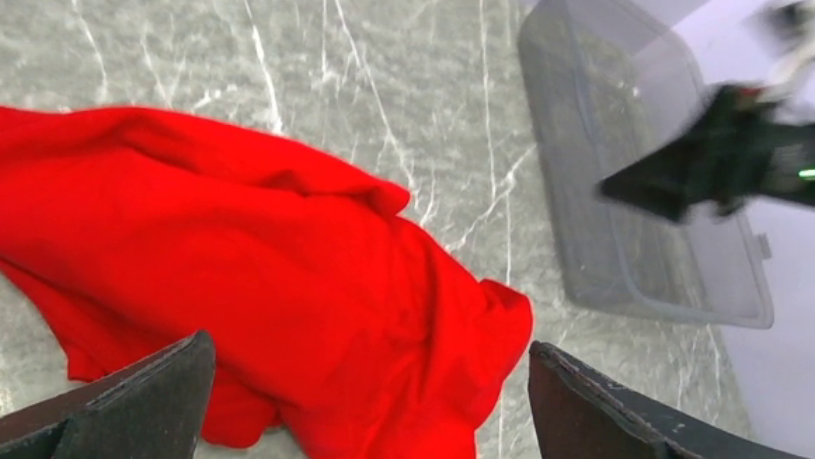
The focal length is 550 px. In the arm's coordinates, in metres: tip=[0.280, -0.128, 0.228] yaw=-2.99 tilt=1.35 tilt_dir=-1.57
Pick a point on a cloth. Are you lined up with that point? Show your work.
Cloth: pixel (147, 226)
Where the gripper would land if it went straight down: (164, 442)
Error right in the picture: about -0.042 m
Error up in the picture: about 0.094 m
Picture right, in the arm's axes = (cos(yaw), sin(yaw)) = (cos(-2.99), sin(-2.99)) = (-0.989, -0.151)
Picture up, in the arm's axes = (-sin(yaw), cos(yaw)) = (0.151, -0.989)
Move = error right * picture right + error up * picture up = -0.042 * (-0.989, -0.151) + 0.094 * (0.151, -0.989) = (0.056, -0.087) m
Target = tip + move = (0.280, -0.128) + (0.056, -0.087) = (0.336, -0.215) m
Distance to move = sqrt(0.056^2 + (-0.087)^2) = 0.103 m
Lined up (within 0.02 m)? 0.103 >= 0.02, so no
